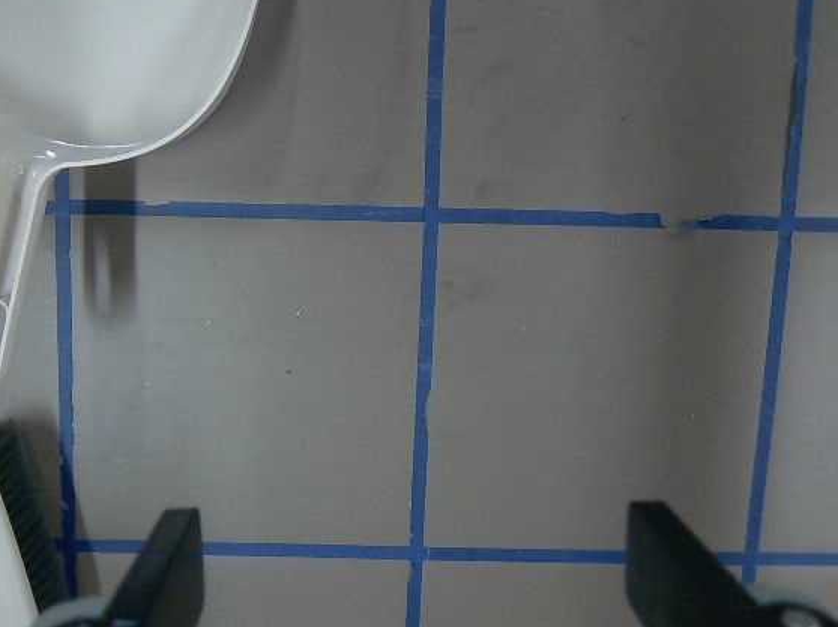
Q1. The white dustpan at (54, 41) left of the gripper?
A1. yep

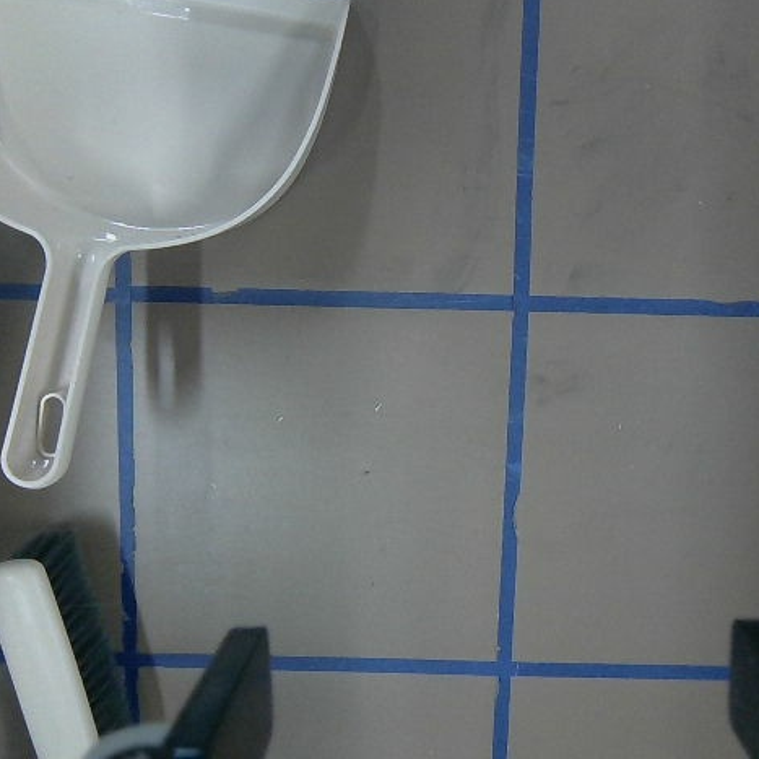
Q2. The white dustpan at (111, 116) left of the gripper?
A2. yep

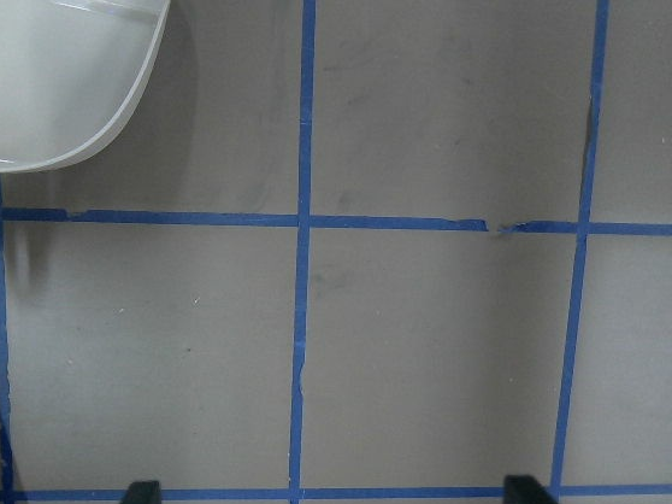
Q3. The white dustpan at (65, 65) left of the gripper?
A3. yep

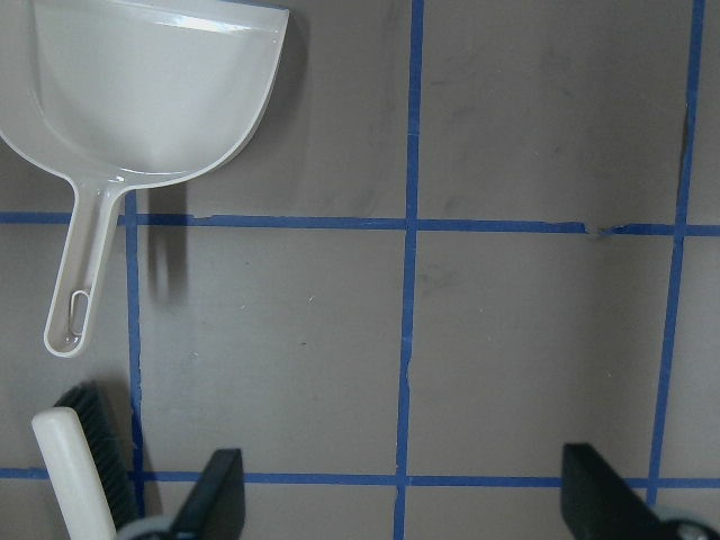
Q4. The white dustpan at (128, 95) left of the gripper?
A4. yep

